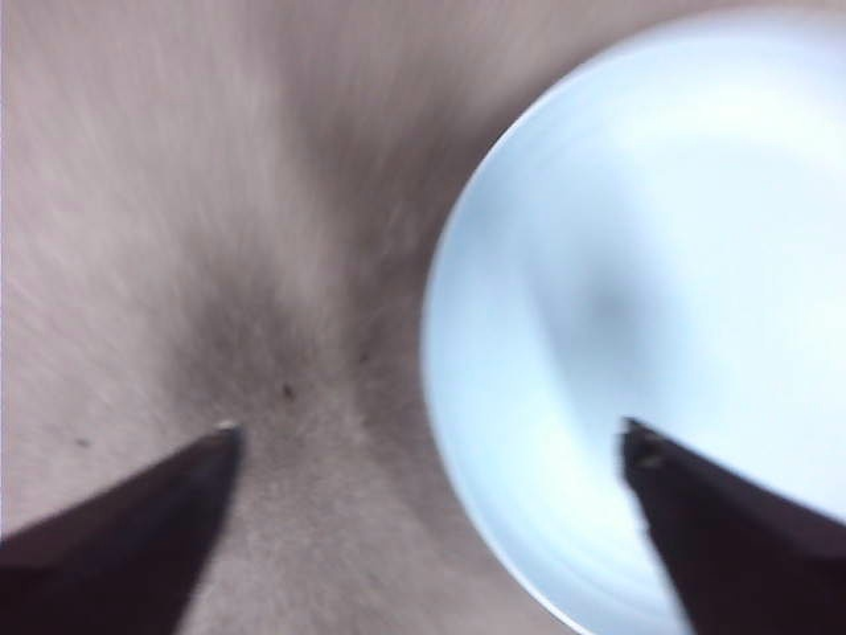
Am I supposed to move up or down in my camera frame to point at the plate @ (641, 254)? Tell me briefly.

Head up to aim at the plate.

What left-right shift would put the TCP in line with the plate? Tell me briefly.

It comes to 2.8 inches to the right.

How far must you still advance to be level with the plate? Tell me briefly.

3.9 inches along the approach axis.

